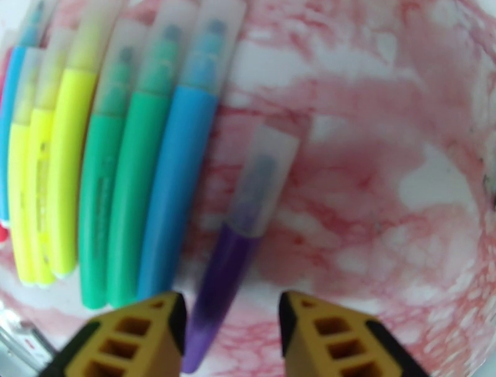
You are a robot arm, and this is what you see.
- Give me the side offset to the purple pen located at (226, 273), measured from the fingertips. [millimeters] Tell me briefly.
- Roughly 5 millimetres to the left for the purple pen.
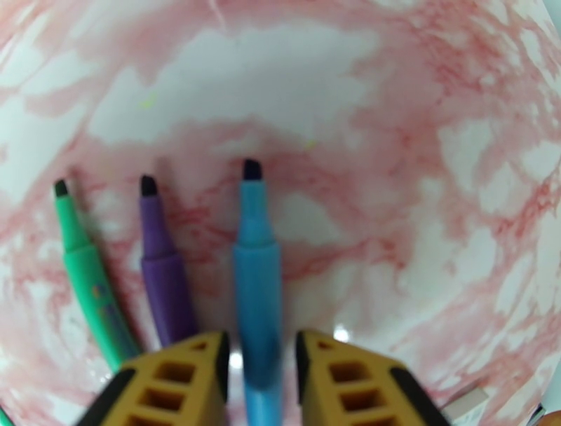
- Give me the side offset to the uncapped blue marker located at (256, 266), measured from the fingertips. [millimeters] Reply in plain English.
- Roughly 5 millimetres to the left for the uncapped blue marker located at (256, 266).
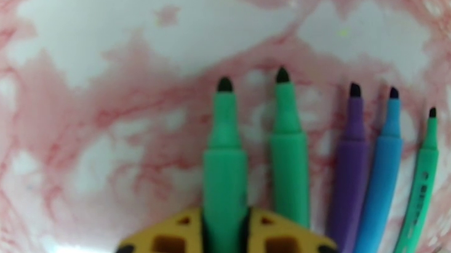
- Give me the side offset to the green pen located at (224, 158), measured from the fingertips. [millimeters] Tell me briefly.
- Roughly 4 millimetres to the left for the green pen.
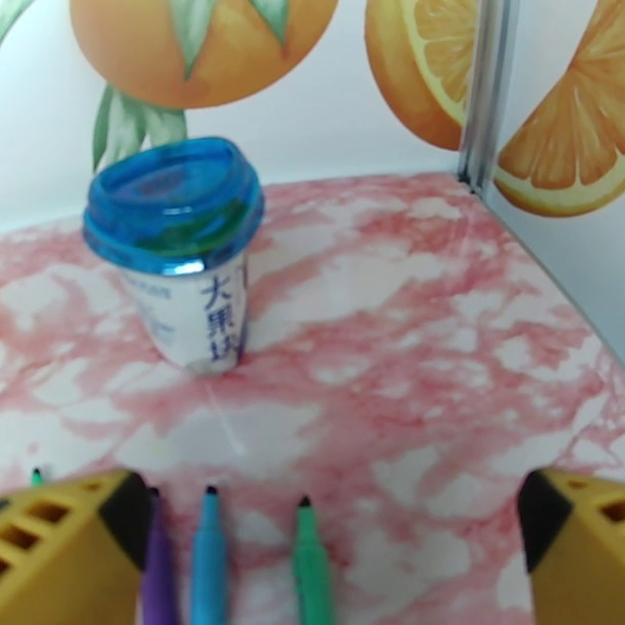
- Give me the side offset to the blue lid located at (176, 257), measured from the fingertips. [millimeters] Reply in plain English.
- Roughly 68 millimetres to the left for the blue lid located at (176, 257).
